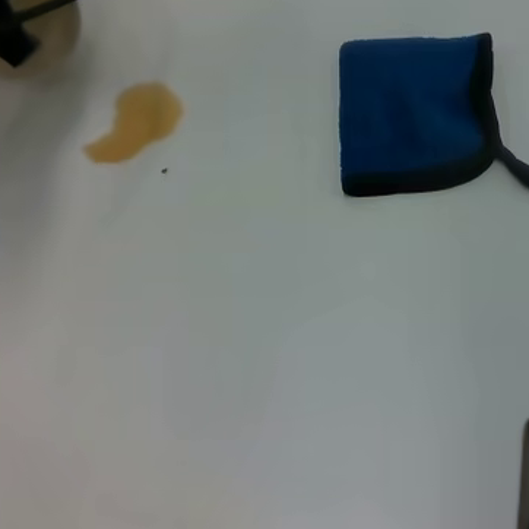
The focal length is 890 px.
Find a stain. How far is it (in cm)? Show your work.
Pixel: (149, 111)
Edge pixels: (96, 163), (170, 90)
Apparent size = sqrt((170 - 96)^2 + (163 - 90)^2) = 104 px
Real size ≈ 7.4 cm
Depth = focal length * real size / apparent size = 890 * 7.4 / 104 = 63.3 cm
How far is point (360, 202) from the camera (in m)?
0.573
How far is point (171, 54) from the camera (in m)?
0.651
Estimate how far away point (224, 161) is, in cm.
59.7
